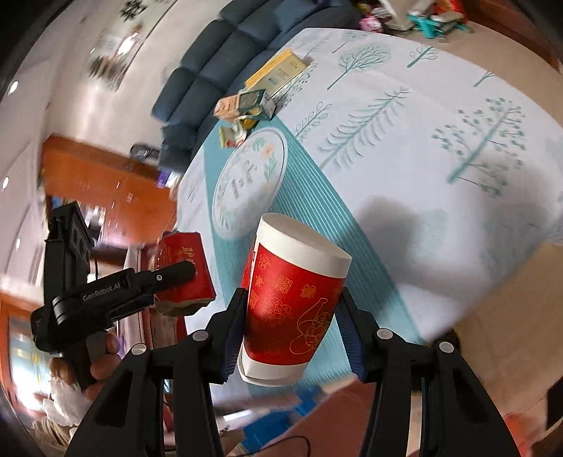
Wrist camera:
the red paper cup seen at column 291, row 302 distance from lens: 4 in.
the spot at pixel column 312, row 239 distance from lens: 4 in.
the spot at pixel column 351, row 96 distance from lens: 9 in.
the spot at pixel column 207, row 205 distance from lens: 17 in.
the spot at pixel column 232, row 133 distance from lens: 16 in.
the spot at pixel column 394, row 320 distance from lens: 6 in.
